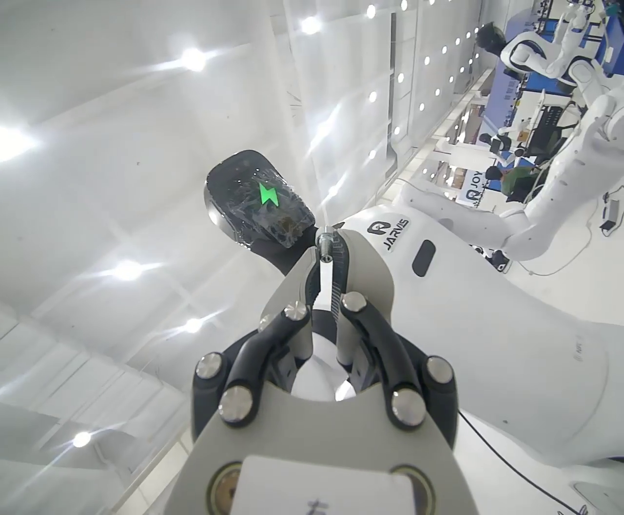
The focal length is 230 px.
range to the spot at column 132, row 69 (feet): 8.2
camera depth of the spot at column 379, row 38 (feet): 14.7
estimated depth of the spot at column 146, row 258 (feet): 11.3
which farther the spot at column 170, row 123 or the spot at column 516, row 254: spot at column 170, row 123
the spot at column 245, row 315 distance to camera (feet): 16.4
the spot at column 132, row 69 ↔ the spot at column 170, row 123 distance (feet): 2.3
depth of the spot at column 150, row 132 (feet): 9.6
